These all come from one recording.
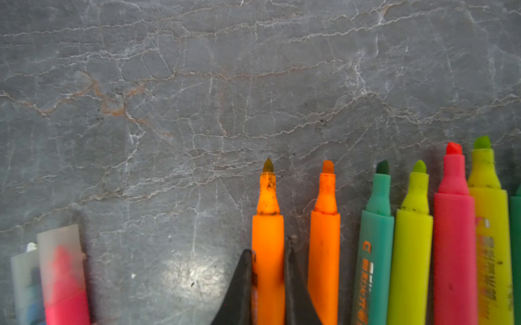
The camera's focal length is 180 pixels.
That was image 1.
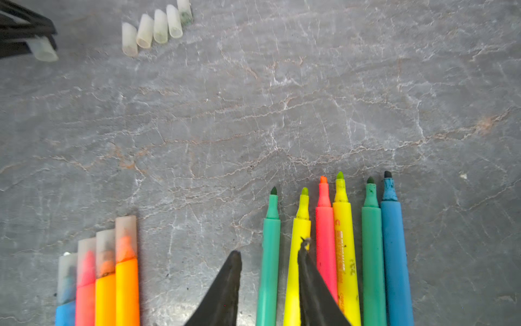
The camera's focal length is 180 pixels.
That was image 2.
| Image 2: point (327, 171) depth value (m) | 0.178 |
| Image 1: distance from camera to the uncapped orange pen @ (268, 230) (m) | 0.084 |
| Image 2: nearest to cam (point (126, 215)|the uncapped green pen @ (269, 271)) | uncapped green pen @ (269, 271) |
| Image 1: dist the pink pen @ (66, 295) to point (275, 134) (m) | 0.135 |
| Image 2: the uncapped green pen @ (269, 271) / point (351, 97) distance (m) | 0.176 |
